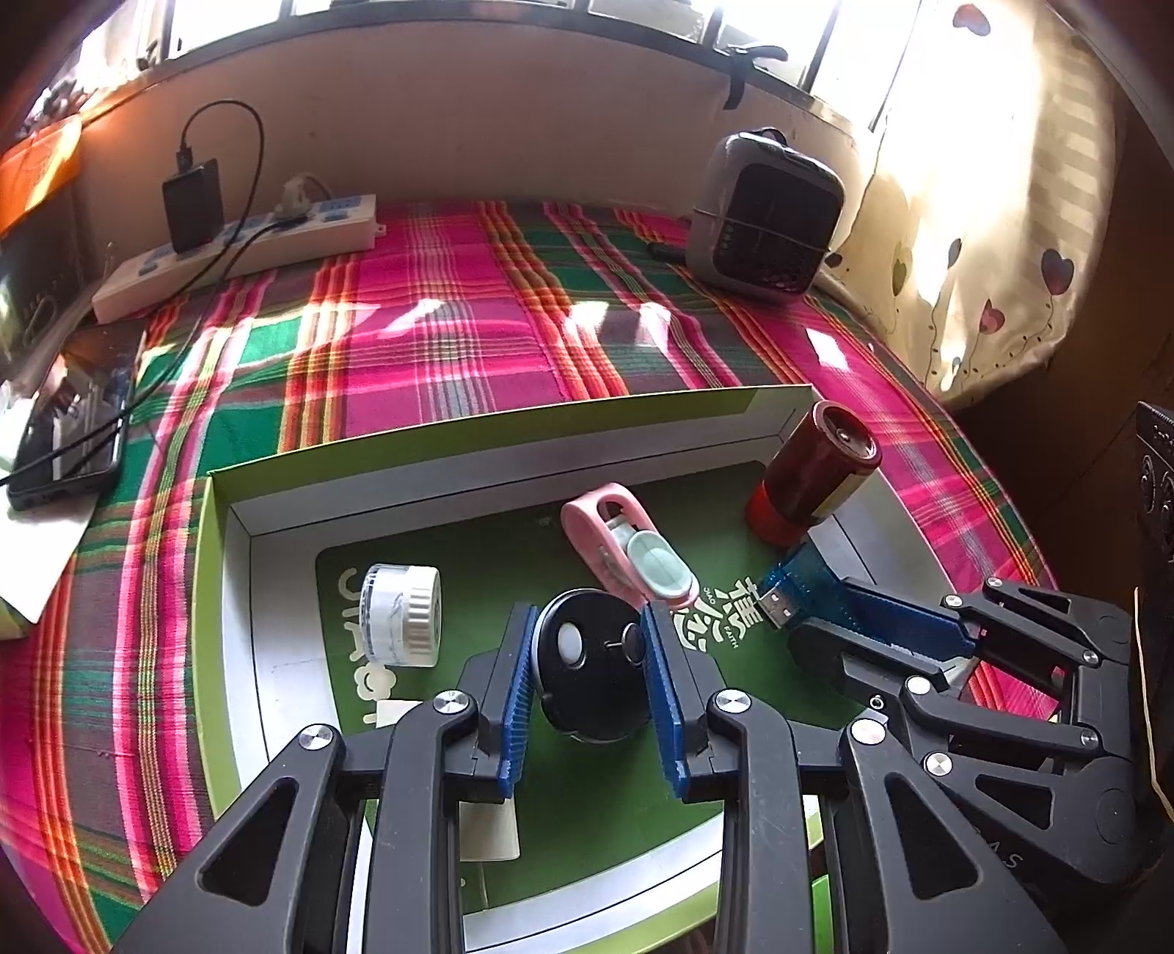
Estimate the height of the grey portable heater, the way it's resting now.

126 mm

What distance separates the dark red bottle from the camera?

130 mm

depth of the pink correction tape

138 mm

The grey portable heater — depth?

271 mm

